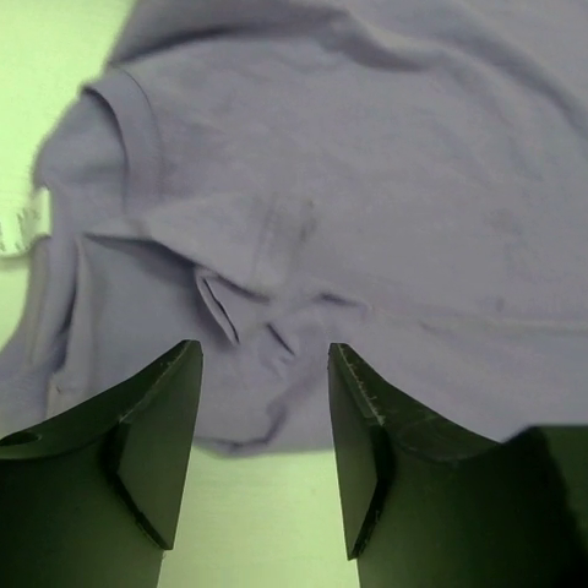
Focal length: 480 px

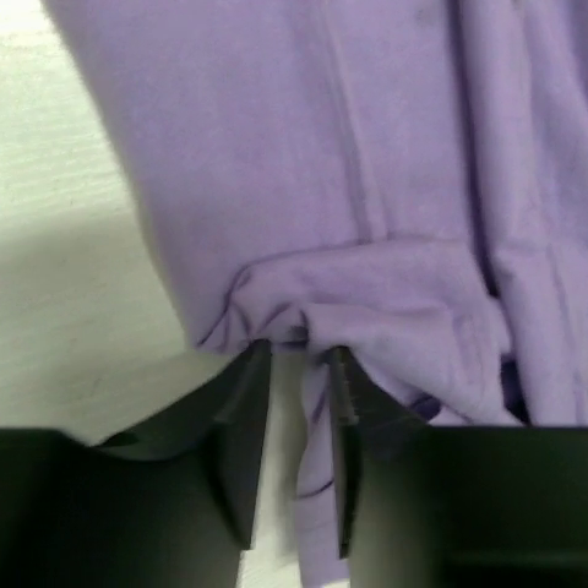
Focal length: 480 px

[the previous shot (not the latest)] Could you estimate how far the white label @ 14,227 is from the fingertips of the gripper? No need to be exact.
roughly 18 cm
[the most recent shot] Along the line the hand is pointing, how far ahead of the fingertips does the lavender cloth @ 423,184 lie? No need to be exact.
roughly 6 cm
